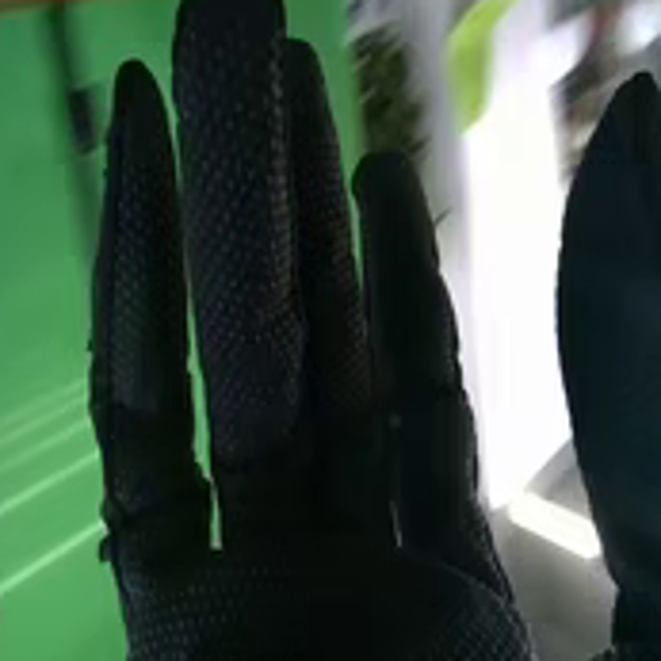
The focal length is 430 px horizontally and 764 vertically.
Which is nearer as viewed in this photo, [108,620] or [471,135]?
[108,620]

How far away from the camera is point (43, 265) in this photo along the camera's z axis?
1.076m

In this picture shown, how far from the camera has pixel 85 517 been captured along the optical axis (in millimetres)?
1146

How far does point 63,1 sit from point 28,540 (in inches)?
39.65

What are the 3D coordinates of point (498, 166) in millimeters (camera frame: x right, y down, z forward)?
(1142, -629, 2994)

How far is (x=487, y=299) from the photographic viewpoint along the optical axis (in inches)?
119.46

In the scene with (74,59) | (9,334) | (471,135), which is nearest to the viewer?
(74,59)

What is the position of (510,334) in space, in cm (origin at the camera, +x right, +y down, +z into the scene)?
(127.7, 1.7, 312.5)

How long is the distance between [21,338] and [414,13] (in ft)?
9.025

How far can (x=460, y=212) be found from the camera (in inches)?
119.60

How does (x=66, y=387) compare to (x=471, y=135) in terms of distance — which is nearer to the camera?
(x=66, y=387)

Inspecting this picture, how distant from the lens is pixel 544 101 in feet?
9.823

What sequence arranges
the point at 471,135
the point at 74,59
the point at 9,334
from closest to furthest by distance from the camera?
the point at 74,59 < the point at 9,334 < the point at 471,135

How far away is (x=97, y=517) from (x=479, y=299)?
8.312 ft

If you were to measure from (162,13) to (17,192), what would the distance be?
455 mm

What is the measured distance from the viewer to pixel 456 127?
115.53 inches

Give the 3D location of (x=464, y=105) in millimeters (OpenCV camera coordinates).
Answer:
(867, -825, 2857)

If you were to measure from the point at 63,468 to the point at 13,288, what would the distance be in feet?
0.941

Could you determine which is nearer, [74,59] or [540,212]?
[74,59]

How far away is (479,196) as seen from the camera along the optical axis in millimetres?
2954

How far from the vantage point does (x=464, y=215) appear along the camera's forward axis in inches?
118.43

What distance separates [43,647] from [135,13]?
0.985 metres

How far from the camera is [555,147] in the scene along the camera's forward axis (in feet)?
10.158
